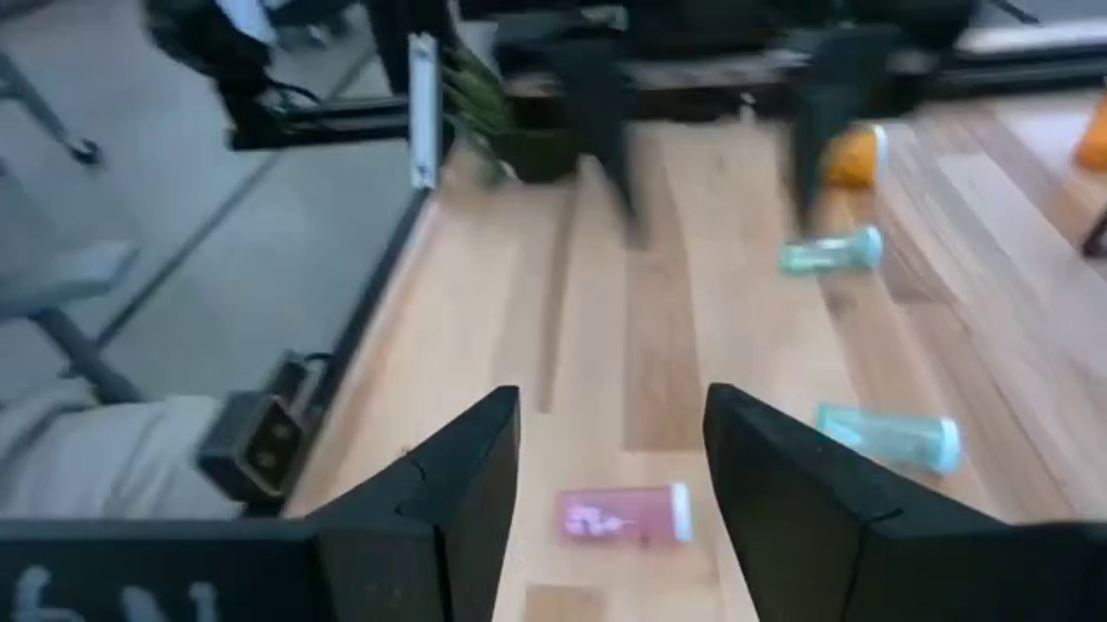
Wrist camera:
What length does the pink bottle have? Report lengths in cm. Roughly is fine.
7 centimeters
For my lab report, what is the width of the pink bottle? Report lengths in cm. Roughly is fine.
3 centimeters
